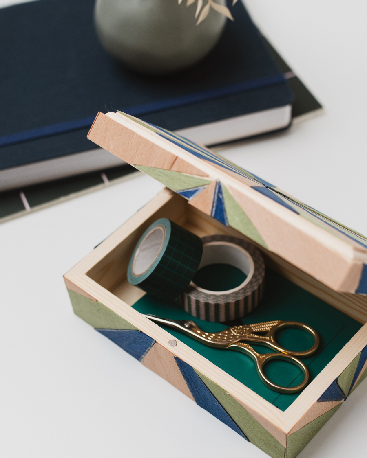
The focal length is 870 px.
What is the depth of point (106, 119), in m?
0.377
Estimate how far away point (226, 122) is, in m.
0.526
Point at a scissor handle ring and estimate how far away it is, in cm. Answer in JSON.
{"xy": [274, 386], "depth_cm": 40.7}
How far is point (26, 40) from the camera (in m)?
0.583
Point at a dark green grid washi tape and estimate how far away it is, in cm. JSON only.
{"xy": [165, 259], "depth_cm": 42.9}
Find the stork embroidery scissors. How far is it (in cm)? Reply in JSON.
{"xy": [251, 335], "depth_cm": 42.6}
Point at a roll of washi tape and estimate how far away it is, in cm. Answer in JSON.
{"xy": [234, 295], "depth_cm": 43.2}
